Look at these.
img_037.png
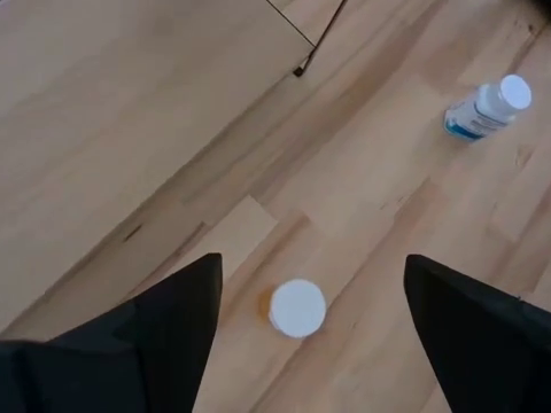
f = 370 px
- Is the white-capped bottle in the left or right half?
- Right
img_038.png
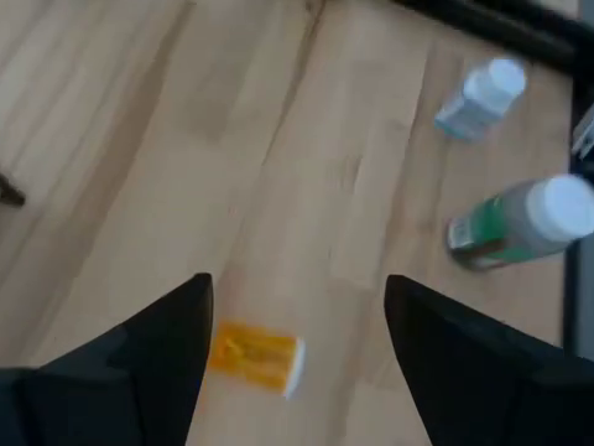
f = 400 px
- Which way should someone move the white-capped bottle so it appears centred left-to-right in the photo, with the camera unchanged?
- Left
